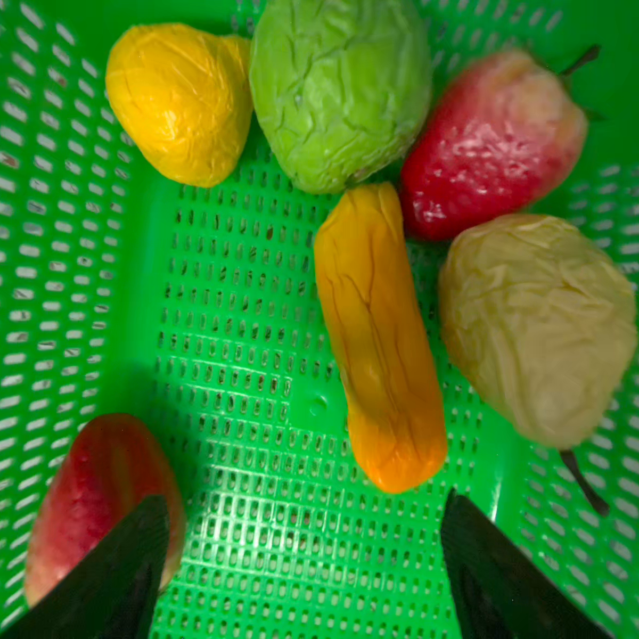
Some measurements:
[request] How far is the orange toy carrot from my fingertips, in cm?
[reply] approx 6.8cm
